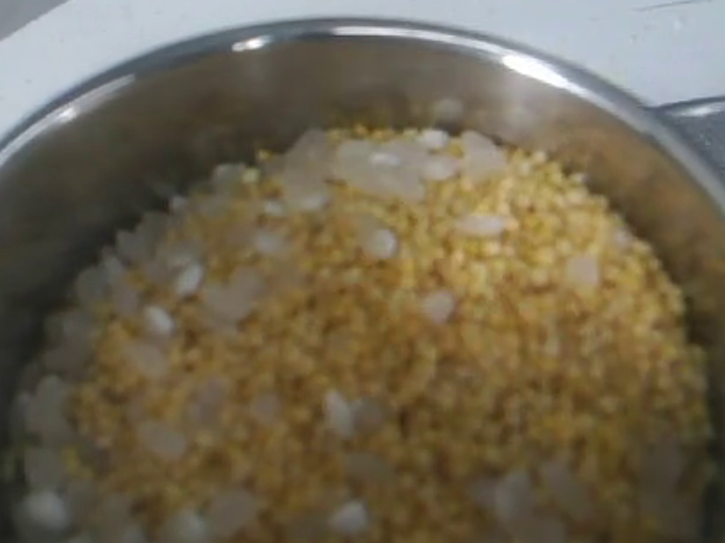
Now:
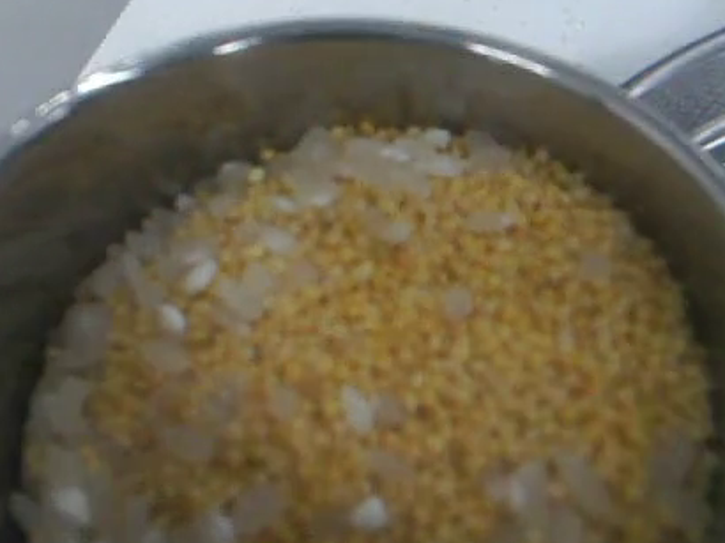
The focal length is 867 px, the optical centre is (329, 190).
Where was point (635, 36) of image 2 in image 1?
[655, 94]
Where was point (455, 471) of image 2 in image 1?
moved
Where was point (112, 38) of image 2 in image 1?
out of view
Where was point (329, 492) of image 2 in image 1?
moved
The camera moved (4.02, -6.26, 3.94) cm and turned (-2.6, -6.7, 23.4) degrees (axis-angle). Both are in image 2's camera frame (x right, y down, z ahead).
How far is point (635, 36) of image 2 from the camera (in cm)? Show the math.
Same point in image 1: (655, 94)
Lens distortion: small
With the camera's turn undone = (655, 94) rotated by (2.6, 6.7, -23.4) degrees = (699, -101)
Disparity in y = -101 - 36 = -137 px
Pixels from centre = -101 - 190 = -291 px
Depth = (focal length * move down - pixels from centre * move ahead) / disparity = (867 * (-6.26) - (-291) * 3.94) / (-137) = (-5427.42 - (-1146.54)) / (-137) = -4280.88 / (-137) = 31.2 cm
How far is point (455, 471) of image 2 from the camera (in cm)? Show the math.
Same point in image 1: it moved, so can't triangulate
Estimated depth ~ 7.7 cm
